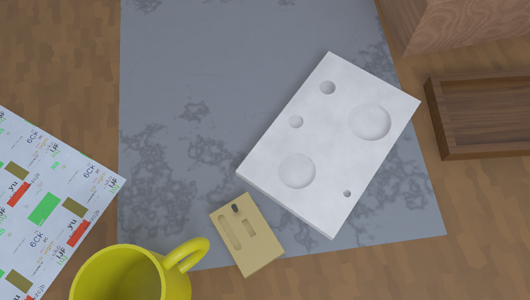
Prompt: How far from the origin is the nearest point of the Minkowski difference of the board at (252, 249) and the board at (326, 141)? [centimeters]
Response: 1.0 cm

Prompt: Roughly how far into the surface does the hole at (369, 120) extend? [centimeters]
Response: 0.7 cm

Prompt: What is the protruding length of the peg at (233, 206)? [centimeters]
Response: 1.5 cm

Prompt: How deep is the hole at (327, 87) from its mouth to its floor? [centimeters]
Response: 1.1 cm

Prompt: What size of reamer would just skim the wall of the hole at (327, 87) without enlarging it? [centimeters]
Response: 1.8 cm

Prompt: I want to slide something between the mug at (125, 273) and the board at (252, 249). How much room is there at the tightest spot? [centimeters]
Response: 2.1 cm

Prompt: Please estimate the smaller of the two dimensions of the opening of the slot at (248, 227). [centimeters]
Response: 0.6 cm

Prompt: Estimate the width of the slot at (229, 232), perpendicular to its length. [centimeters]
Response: 0.7 cm

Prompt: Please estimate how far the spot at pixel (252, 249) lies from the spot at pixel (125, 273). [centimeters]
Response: 12.3 cm

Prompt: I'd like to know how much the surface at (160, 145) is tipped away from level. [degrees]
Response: 0 deg

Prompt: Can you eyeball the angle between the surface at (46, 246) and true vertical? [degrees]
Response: 90 deg

